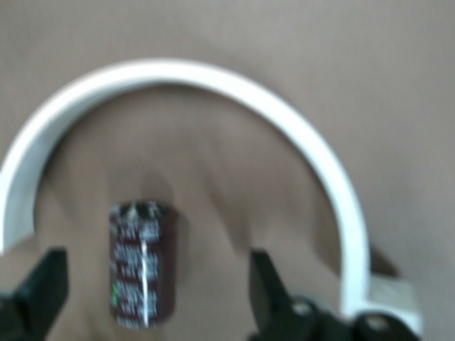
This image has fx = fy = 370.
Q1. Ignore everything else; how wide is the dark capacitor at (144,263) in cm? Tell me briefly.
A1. The dark capacitor at (144,263): about 2.7 cm.

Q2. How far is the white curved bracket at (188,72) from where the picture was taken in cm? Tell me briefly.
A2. 14.0 cm, roughly.

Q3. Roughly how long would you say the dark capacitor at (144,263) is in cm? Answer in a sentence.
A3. That's around 5.1 cm.

